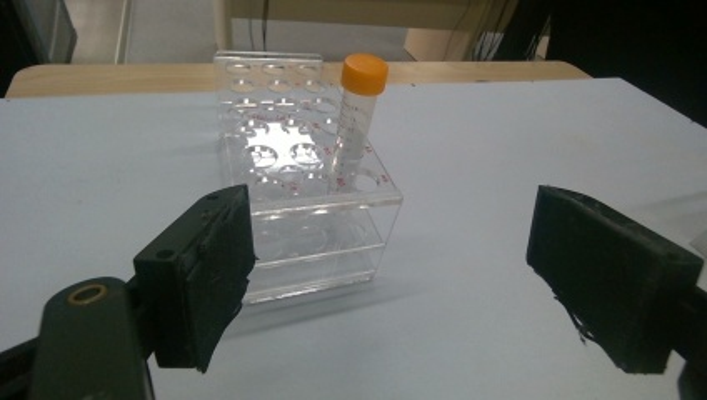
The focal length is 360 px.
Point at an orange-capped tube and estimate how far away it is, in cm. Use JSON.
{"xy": [364, 72], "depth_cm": 16.0}
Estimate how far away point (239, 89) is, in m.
0.230
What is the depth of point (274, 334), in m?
0.191
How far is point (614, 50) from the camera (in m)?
1.149
